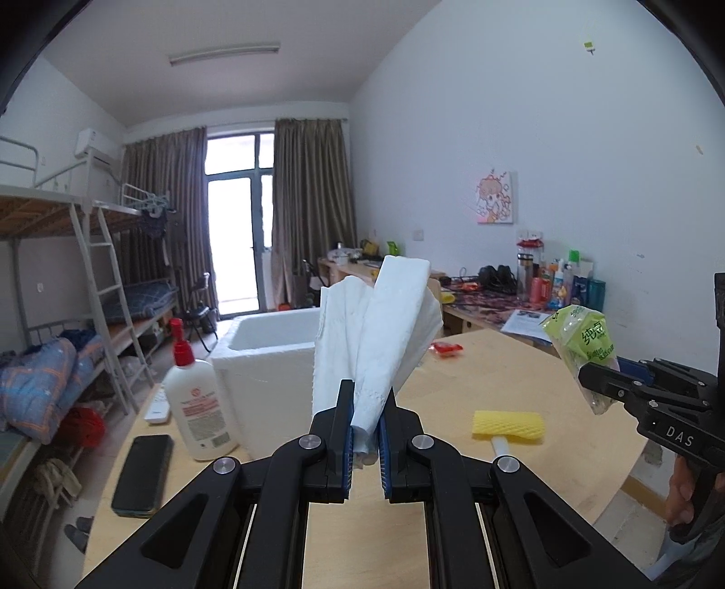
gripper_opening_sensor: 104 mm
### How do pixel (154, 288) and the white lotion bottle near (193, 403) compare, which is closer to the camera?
The white lotion bottle near (193, 403)

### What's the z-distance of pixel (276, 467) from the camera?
0.2 feet

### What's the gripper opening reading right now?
104 mm

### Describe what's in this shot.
A dorm-style room with bunk beds and a curtained glass door, seen over a wooden table with a white box, a white bottle with a red pump, a phone and a yellow sponge-like item, with a gripper in front and another gripper at the right.

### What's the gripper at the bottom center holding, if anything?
It's holding a white cloth or tissue between its fingers.

